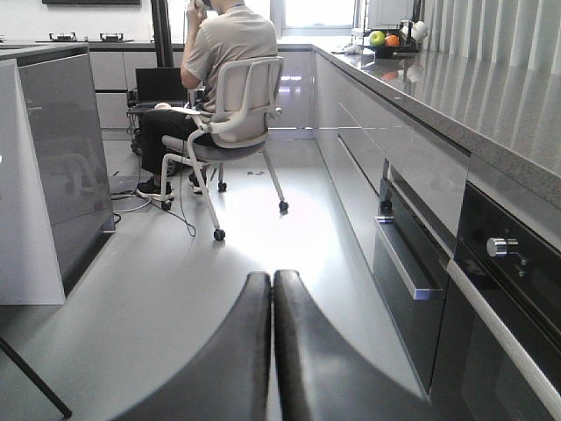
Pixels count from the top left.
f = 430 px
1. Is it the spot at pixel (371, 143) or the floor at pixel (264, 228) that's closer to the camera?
The spot at pixel (371, 143) sits closer.
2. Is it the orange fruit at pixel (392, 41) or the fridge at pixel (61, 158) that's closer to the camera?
The fridge sits closer.
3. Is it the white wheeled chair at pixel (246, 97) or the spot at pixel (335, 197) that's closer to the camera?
The white wheeled chair at pixel (246, 97) sits closer.
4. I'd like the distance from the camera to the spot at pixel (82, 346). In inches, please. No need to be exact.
I'd estimate 59 inches.
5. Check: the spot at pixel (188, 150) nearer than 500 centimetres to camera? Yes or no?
yes
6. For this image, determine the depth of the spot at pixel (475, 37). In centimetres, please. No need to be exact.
Close to 216 centimetres.
